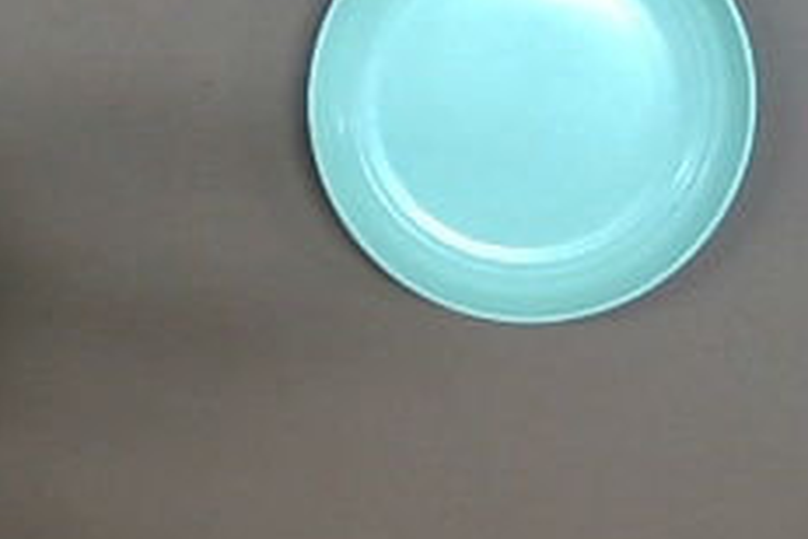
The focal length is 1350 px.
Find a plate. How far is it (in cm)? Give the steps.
Pixel: (536, 75)
Edges: (309, 101), (753, 101)
Size in pixels = 753 - 309 = 444 px
Real size ~ 19.7 cm
Depth = focal length * real size / size in pixels = 1350 * 19.7 / 444 = 59.9 cm
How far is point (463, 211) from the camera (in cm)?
62.3
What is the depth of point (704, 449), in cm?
64.3
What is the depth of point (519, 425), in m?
0.646
